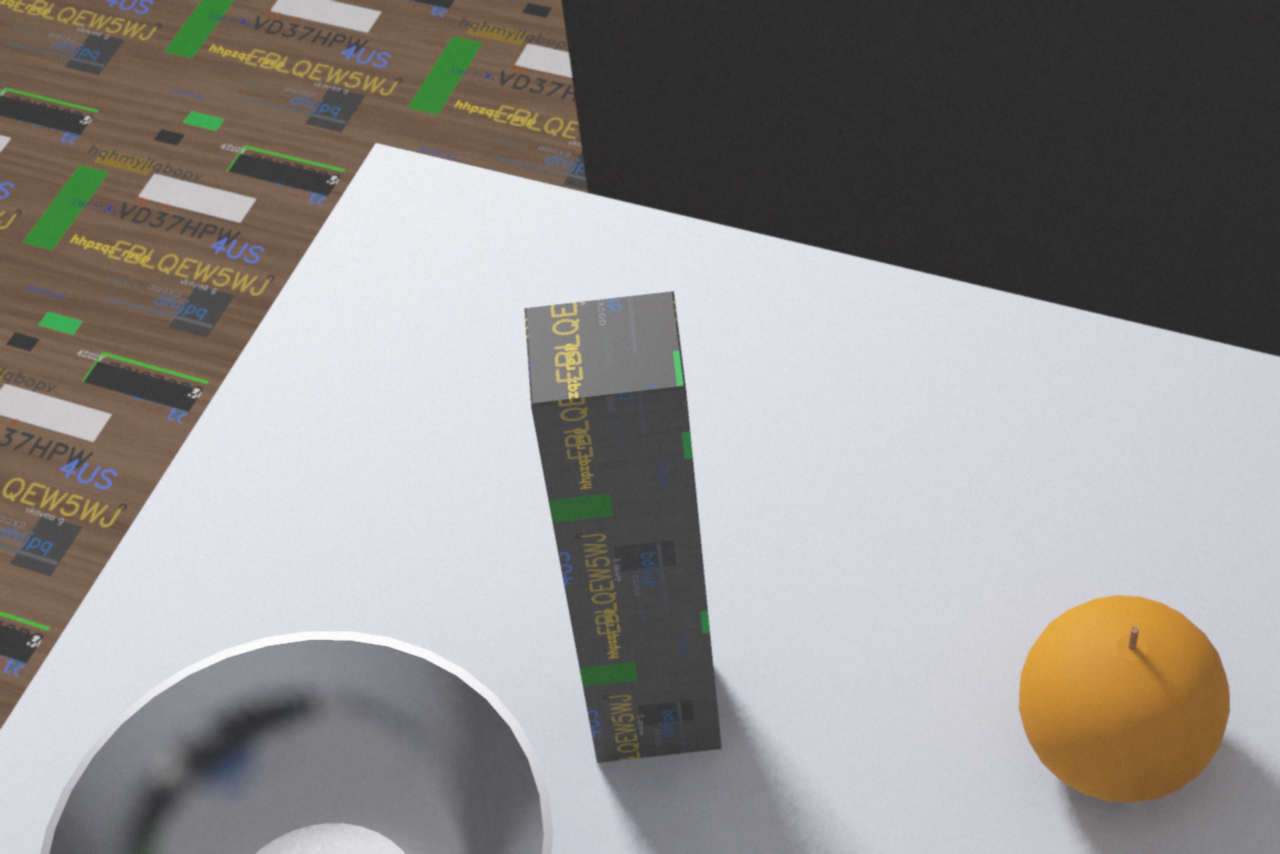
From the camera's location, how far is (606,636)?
723 mm

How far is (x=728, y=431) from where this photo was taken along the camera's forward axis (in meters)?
0.871

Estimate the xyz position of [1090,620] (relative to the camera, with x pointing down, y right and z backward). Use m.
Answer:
(0.063, 0.146, -0.736)

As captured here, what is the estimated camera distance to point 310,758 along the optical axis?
780 mm

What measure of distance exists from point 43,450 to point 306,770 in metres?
1.085

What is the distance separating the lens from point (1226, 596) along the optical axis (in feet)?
2.649

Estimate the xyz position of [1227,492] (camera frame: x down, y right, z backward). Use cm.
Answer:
(2.4, 21.7, -83.5)

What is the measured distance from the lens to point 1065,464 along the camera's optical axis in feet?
2.785

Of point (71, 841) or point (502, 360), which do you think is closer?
point (71, 841)

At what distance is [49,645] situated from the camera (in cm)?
168.2

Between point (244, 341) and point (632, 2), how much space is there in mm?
779

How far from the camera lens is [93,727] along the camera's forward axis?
0.810m

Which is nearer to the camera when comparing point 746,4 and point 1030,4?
point 1030,4

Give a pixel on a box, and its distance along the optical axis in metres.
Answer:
(626, 519), 0.675 metres

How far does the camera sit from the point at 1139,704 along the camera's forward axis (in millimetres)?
716

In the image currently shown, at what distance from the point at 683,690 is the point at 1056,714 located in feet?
0.400

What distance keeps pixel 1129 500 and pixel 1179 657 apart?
123 mm
